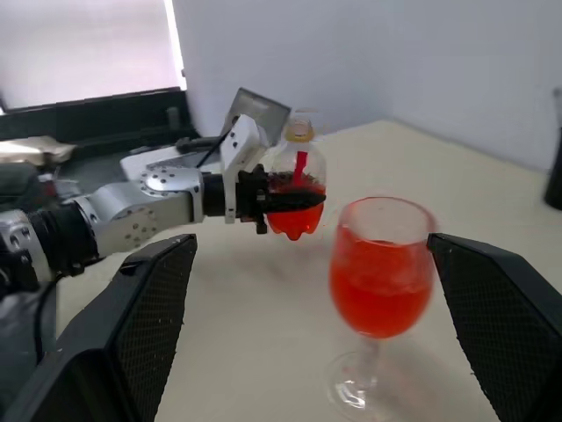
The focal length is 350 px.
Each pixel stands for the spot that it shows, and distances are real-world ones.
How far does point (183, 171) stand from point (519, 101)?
23.56 inches

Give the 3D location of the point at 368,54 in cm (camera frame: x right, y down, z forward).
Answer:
(22.9, -38.9, 86.5)

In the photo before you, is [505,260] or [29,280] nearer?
[505,260]

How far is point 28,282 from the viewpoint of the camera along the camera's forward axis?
0.977ft

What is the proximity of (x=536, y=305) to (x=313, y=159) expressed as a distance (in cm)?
32.9

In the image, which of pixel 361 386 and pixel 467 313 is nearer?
pixel 467 313

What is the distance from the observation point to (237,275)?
439 millimetres

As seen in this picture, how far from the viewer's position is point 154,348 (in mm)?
72

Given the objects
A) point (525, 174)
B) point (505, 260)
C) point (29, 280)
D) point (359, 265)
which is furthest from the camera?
point (525, 174)

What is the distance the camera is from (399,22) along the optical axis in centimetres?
76.4

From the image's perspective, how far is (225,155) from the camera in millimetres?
344

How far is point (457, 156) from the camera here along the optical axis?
0.736 metres

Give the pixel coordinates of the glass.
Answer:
(381, 280)

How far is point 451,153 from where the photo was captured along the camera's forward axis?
752mm

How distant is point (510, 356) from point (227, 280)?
38.6 centimetres

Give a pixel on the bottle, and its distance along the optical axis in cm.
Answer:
(297,189), 38.3 cm

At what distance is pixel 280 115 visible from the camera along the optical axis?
88.8 cm

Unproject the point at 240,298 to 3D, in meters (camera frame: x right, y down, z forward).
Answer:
(-0.043, 0.104, 0.408)
